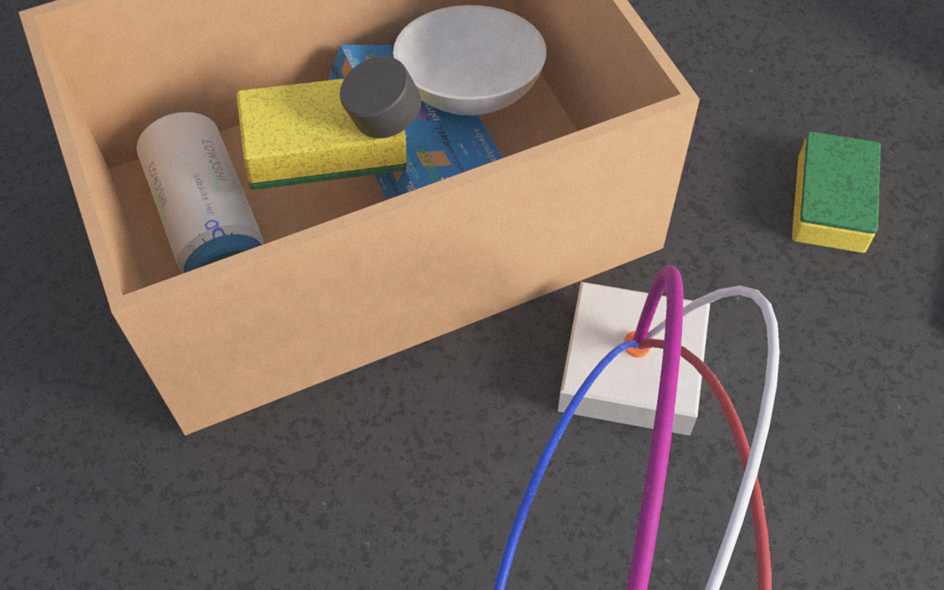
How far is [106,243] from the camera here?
2.072 feet

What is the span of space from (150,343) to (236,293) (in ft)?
0.199

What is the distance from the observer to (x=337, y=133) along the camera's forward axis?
0.747m

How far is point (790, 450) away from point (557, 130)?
319mm

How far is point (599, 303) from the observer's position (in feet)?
2.503

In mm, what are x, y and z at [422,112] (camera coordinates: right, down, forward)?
(-38, -140, 826)

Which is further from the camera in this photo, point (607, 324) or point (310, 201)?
point (310, 201)

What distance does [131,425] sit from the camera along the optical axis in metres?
0.756

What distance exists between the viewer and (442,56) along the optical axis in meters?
0.864

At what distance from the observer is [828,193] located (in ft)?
2.665

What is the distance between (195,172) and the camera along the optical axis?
788 millimetres

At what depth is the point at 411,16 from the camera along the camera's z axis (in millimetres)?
876

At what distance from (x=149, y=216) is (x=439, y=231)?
0.288m

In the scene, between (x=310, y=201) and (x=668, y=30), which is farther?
(x=668, y=30)

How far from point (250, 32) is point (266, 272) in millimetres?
265

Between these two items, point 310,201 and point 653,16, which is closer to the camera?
point 310,201

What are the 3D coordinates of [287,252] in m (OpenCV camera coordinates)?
(-0.108, -0.025, 0.630)
